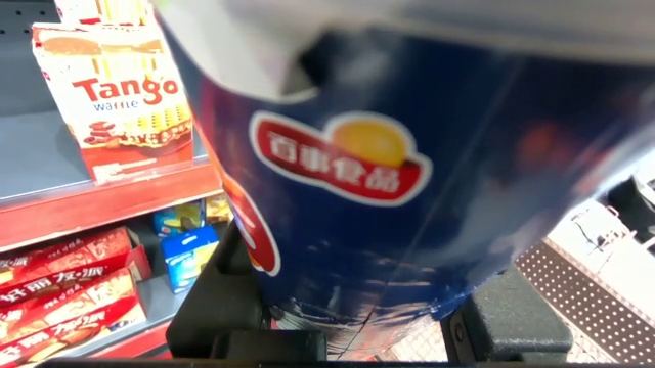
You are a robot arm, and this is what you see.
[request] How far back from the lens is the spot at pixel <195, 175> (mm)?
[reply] About 379 mm
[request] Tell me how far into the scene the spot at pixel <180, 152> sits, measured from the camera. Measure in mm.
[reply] About 353 mm
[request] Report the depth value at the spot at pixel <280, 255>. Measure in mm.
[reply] About 62 mm
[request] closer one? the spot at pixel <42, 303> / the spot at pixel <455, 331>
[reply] The spot at pixel <455, 331>
